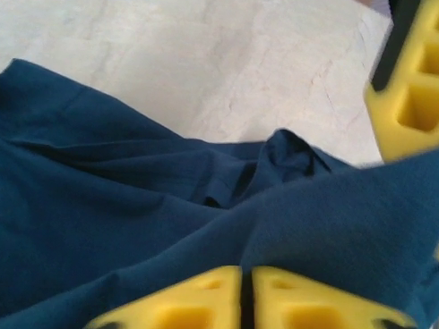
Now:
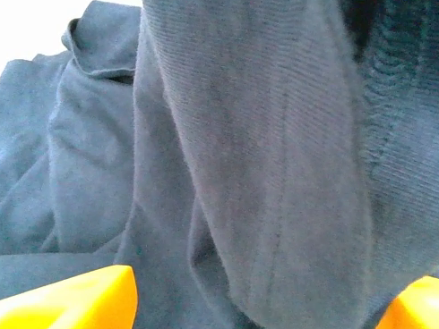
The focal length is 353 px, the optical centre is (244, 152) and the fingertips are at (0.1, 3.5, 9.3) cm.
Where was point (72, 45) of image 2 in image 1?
out of view
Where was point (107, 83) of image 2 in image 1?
[25, 152]
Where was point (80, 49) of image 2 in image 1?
out of view
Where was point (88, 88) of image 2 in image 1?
out of view
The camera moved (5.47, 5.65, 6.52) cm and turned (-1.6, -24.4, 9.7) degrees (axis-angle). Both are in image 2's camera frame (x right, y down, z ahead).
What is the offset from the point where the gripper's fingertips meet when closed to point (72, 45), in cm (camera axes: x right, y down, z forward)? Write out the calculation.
In image 1: out of view, so can't triangulate
Depth ≈ 25.1 cm
Right of the camera ≈ -12.4 cm
Down from the camera ≈ -7.7 cm
Offset = (right, down, depth) − fingertips = (-12.4, -7.7, 25.1) − (0.1, 3.5, 9.3) = (-12.5, -11.2, 15.8) cm
Between the fingers? no
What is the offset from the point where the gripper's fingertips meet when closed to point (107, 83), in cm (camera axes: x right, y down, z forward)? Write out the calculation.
In image 1: (25, 152)
Lens distortion: small
Corrected for the turn = (25, 152) rotated by (1.6, 24.4, -9.7) degrees = (199, 163)
Disparity in x = 199 − 107 = 92 px
Pixels from centre = 199 − 244 = -45 px
Depth = (focal length × move right − pixels from centre × move ahead) ÷ disparity = (353 × 5.47 − (-45) × 6.52) ÷ 92 = (1930.91 − (-293.4)) ÷ 92 = 2224.31 ÷ 92 = 24.2 cm
Right of the camera = (x − centre x) × depth ÷ focal length = (107 − 244) × 24.2 ÷ 353 = -9.4 cm
Down from the camera = (y − centre y) × depth ÷ focal length = (83 − 152) × 24.2 ÷ 353 = -4.7 cm
Offset = (right, down, depth) − fingertips = (-9.4, -4.7, 24.2) − (0.1, 3.5, 9.3) = (-9.5, -8.2, 14.9) cm
Between the fingers? no
